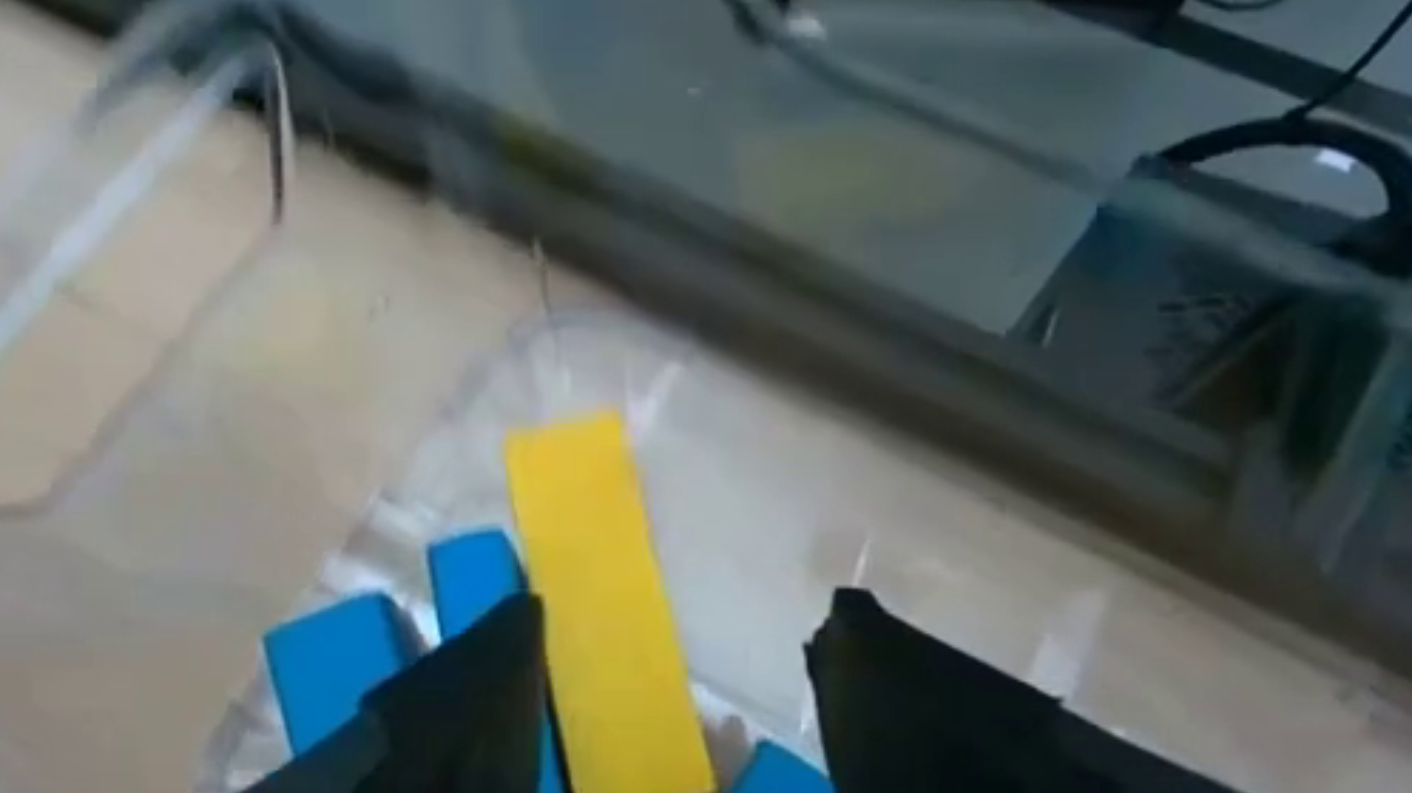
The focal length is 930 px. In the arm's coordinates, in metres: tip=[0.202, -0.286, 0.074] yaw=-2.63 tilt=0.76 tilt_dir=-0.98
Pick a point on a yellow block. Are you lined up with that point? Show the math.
Yellow block: at (637, 763)
Going straight down, the gripper lands at: (689, 701)
Offset right in the picture ≈ -0.009 m
Offset up in the picture ≈ -0.011 m
Picture right, in the arm's axes = (cos(yaw), sin(yaw)) = (cos(-2.63), sin(-2.63)) = (-0.872, -0.490)
Picture up, in the arm's axes = (-sin(yaw), cos(yaw)) = (0.490, -0.872)
Move = offset right × picture right + offset up × picture up = -0.009 × (-0.872, -0.490) + (-0.011) × (0.490, -0.872) = (0.002, 0.014) m
New position = tip + move = (0.202, -0.286) + (0.002, 0.014) = (0.204, -0.272) m
Length of the move = √(0.002² + 0.014²) = 0.014 m
Lined up (within 0.02 m)? 0.014 < 0.02, so yes
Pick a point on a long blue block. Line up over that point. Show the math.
Long blue block: at (473, 564)
Going straight down, the gripper lands at: (689, 701)
Offset right in the picture ≈ -0.038 m
Offset up in the picture ≈ 0.022 m
Picture right, in the arm's axes = (cos(yaw), sin(yaw)) = (cos(-2.63), sin(-2.63)) = (-0.872, -0.490)
Picture up, in the arm's axes = (-sin(yaw), cos(yaw)) = (0.490, -0.872)
Move = offset right × picture right + offset up × picture up = -0.038 × (-0.872, -0.490) + 0.022 × (0.490, -0.872) = (0.044, -0.001) m
New position = tip + move = (0.202, -0.286) + (0.044, -0.001) = (0.246, -0.287) m
Length of the move = √(0.044² + (-0.001)²) = 0.044 m
Lined up to begin with (within 0.02 m)? 0.044 ≥ 0.02, so no
